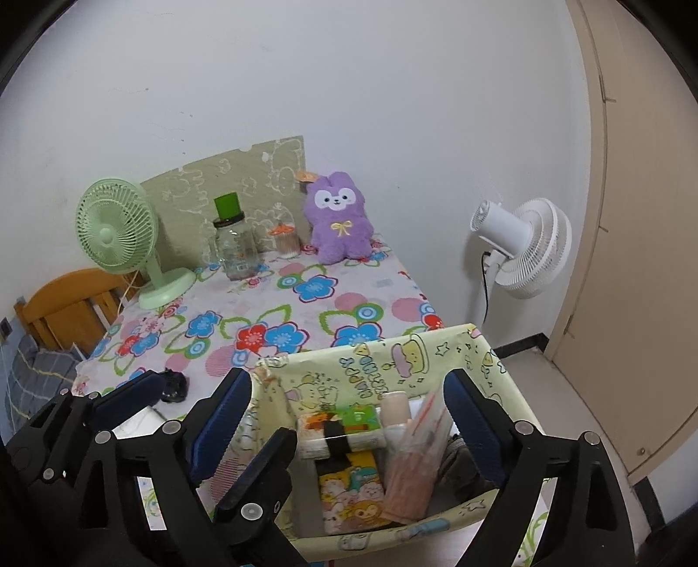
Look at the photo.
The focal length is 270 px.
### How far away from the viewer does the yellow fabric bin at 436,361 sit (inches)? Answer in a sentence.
From the viewpoint of this photo, the yellow fabric bin at 436,361 is 9.1 inches away.

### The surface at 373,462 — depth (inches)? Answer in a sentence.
Along the camera's viewing axis, the surface at 373,462 is 7.5 inches out.

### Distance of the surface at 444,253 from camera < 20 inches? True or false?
False

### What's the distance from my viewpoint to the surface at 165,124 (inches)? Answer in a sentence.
From the lens, the surface at 165,124 is about 17.7 inches away.

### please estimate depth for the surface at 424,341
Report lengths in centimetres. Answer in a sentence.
In camera coordinates, the surface at 424,341 has a depth of 22.0 centimetres.

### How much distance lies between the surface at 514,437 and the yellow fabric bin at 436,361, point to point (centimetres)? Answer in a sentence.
The surface at 514,437 and the yellow fabric bin at 436,361 sit about 17.0 centimetres from each other.

